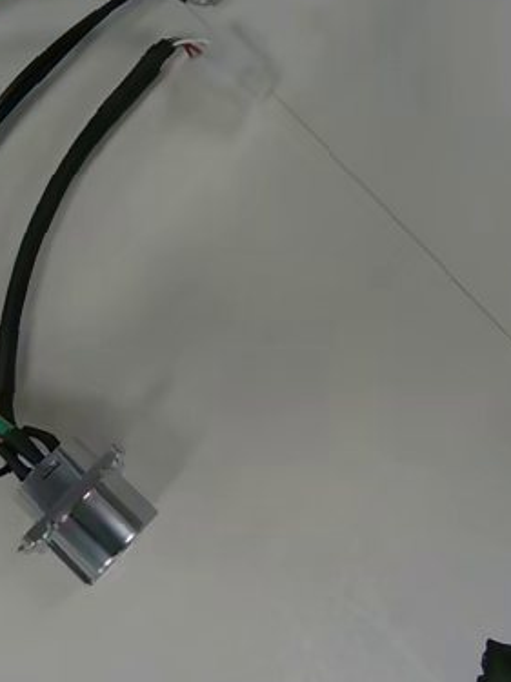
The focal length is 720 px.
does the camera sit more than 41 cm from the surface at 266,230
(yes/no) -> No
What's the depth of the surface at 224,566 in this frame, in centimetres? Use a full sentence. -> The surface at 224,566 sits 20.6 cm from the camera.
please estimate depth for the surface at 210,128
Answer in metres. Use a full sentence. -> From the viewpoint of this photo, the surface at 210,128 is 0.188 m away.
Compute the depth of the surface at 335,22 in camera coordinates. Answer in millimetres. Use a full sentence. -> The surface at 335,22 has a depth from the camera of 191 mm.
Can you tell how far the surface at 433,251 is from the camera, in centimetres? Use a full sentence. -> In this image, the depth of the surface at 433,251 is roughly 20.3 cm.
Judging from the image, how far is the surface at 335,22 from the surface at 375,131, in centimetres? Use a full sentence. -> A string stretched from the surface at 335,22 to the surface at 375,131 would measure 3.0 cm.
